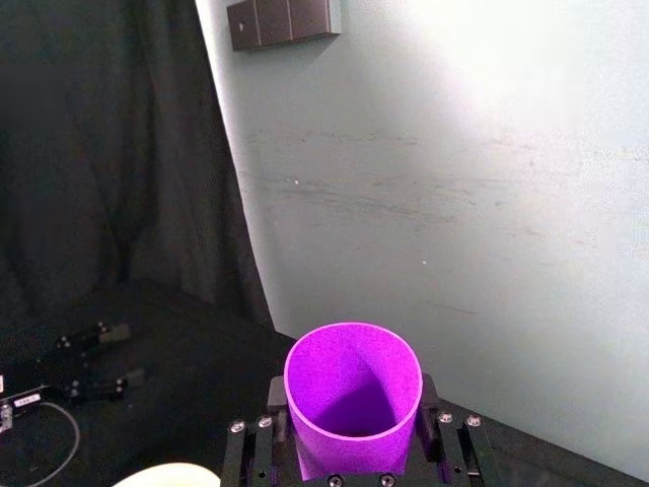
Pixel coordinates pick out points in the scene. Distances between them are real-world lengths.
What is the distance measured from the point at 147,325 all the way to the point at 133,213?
30.2cm

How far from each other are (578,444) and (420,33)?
79.2 centimetres

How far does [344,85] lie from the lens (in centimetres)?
76.8

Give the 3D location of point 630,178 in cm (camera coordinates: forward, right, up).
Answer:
(54.9, 42.5, 9.2)

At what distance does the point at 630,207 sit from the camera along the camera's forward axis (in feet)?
1.84

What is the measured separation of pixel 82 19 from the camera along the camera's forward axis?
2.494 ft

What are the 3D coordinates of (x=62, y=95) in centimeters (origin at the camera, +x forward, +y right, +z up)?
(75.9, -50.1, 28.5)

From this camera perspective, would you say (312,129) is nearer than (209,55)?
Yes

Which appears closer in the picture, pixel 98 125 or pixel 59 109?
pixel 59 109

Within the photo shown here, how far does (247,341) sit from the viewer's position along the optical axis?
2.173 ft

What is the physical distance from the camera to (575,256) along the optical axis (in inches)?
24.61

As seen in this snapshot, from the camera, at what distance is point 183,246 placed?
1002 mm

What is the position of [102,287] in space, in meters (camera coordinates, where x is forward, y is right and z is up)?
(0.903, -0.502, -0.099)

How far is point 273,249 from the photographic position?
3.488 ft

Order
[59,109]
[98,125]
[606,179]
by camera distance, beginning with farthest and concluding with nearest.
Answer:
1. [98,125]
2. [59,109]
3. [606,179]

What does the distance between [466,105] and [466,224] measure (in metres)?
0.20

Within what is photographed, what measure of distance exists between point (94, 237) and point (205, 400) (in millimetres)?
516

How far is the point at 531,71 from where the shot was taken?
0.58 metres

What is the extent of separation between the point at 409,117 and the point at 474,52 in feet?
0.48

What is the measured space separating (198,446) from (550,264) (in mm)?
591

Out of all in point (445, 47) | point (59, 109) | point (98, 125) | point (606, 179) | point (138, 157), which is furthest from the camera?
point (138, 157)

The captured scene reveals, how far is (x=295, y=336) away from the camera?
1148 millimetres

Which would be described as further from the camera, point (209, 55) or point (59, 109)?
point (209, 55)
